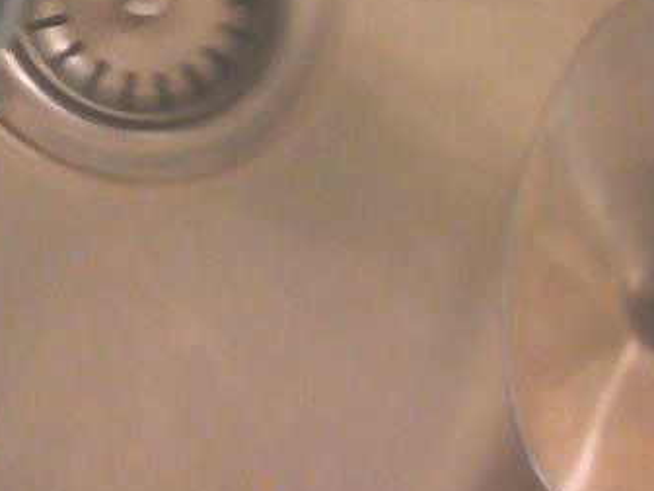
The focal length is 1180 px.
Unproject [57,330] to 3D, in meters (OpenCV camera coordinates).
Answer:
(-0.070, 0.022, 0.316)

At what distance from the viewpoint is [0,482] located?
0.319m

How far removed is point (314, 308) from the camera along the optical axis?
32.7 centimetres

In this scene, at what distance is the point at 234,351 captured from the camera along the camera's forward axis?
12.73 inches

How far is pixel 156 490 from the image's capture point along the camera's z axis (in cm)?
32.4

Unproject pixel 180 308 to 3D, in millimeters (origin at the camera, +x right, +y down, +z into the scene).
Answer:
(-39, 17, 320)

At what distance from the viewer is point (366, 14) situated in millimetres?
331

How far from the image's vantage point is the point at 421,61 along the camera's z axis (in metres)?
0.333

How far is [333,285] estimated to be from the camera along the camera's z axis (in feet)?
1.074

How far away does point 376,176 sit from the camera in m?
0.332

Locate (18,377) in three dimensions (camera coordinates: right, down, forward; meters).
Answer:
(-0.079, 0.033, 0.316)

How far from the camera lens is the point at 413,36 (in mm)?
332

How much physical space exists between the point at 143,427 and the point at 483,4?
150 mm
